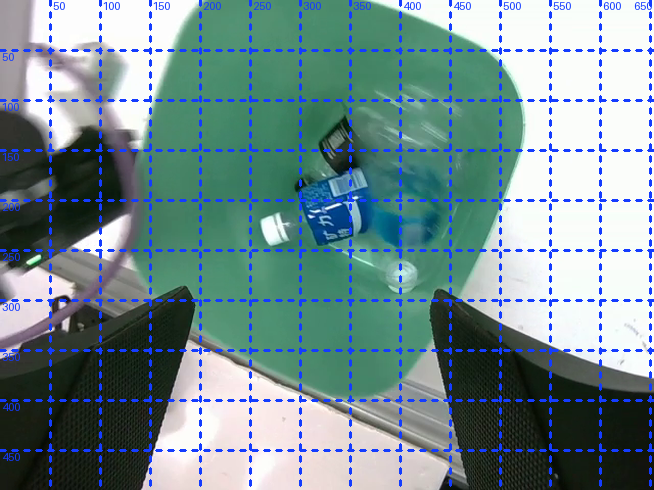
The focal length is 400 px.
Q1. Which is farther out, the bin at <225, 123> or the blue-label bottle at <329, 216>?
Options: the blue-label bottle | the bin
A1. the blue-label bottle

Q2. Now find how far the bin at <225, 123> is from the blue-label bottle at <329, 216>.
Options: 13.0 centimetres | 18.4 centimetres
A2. 13.0 centimetres

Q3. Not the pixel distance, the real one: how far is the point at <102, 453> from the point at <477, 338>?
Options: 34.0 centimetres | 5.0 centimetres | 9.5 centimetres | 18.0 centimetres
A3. 9.5 centimetres

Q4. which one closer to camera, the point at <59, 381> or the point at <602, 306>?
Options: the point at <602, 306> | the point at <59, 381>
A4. the point at <59, 381>

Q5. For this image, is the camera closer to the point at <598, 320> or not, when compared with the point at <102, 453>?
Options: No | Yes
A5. No

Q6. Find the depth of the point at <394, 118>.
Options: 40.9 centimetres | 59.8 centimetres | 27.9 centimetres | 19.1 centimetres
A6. 40.9 centimetres

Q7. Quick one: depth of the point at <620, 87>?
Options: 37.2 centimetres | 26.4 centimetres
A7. 37.2 centimetres

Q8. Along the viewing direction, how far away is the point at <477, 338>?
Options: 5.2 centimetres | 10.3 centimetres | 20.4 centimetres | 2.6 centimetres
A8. 10.3 centimetres

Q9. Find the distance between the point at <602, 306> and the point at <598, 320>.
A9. 1.5 centimetres

